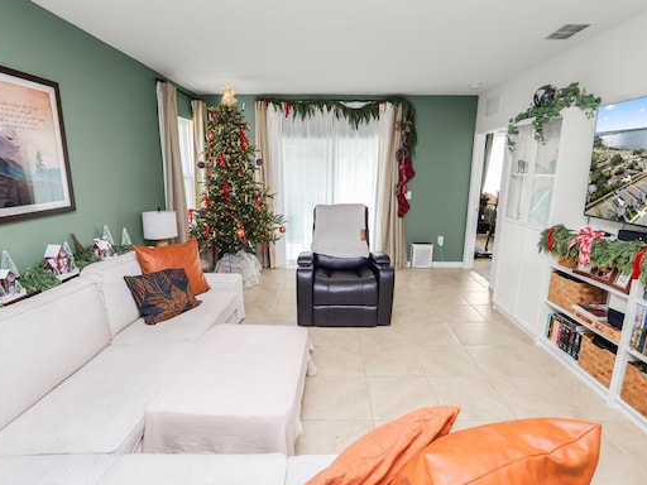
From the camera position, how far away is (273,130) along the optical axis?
4752 millimetres

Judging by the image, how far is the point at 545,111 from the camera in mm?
2745

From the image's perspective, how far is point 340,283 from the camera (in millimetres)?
3050

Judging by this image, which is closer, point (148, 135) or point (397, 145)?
point (148, 135)

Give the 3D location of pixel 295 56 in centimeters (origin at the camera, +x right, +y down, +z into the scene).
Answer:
(-26, -169, 307)

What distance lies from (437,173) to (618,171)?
2801mm

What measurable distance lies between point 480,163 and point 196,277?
4.08 metres

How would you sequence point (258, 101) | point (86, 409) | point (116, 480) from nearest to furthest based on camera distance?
point (116, 480), point (86, 409), point (258, 101)

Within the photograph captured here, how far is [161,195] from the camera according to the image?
379cm

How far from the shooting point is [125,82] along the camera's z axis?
10.1ft

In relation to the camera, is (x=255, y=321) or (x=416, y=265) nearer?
(x=255, y=321)

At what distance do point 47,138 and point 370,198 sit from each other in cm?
374

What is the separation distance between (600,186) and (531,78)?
158 centimetres

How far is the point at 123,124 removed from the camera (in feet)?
10.0

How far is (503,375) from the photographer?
241cm

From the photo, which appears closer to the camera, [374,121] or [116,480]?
[116,480]

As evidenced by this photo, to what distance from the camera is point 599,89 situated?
2.46 metres

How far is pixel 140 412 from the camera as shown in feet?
4.79

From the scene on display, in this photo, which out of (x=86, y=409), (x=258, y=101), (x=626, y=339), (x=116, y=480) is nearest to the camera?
(x=116, y=480)

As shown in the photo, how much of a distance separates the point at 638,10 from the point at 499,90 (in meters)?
1.91

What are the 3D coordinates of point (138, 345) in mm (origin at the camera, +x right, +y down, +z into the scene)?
(-1072, 594, 1987)

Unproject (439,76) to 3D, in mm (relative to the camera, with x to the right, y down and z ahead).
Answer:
(1261, -1814, 3673)

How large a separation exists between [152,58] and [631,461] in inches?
176
